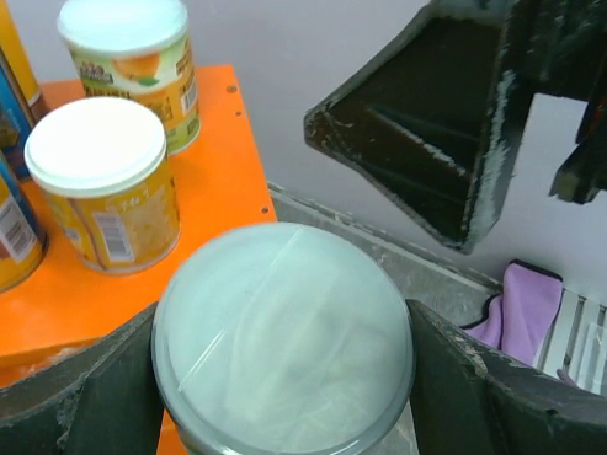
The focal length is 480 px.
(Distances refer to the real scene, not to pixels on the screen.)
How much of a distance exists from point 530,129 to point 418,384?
20.30 inches

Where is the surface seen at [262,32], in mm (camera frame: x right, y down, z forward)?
(-55, -263, 655)

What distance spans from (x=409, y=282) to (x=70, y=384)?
2.116 feet

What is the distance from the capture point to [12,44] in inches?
10.38

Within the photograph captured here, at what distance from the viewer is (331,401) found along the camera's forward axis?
0.368 feet

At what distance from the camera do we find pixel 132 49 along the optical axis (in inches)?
10.56

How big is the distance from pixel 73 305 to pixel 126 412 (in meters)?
0.177

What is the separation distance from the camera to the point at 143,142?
234 millimetres

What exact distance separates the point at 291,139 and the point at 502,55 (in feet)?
2.239

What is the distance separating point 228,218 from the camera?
0.984 ft

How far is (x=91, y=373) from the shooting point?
0.288ft

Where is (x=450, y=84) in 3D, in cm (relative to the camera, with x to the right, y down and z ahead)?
(3.8, -3.7, 12.6)

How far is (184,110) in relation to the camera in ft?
1.046

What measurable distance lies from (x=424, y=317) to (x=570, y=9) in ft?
0.242

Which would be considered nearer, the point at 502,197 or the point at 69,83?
the point at 502,197

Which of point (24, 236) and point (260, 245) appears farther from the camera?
point (24, 236)

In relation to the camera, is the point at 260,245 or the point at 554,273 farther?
the point at 554,273

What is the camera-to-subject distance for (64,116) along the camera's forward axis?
240 millimetres

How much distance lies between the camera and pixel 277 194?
799 mm

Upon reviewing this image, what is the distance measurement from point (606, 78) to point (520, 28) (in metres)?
0.045

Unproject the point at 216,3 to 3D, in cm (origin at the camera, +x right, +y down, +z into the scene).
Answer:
(-11.9, -30.5, 66.1)

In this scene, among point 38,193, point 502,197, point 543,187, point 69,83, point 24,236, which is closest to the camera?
point 502,197

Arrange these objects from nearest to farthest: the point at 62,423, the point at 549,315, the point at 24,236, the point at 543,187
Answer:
the point at 62,423 → the point at 24,236 → the point at 543,187 → the point at 549,315
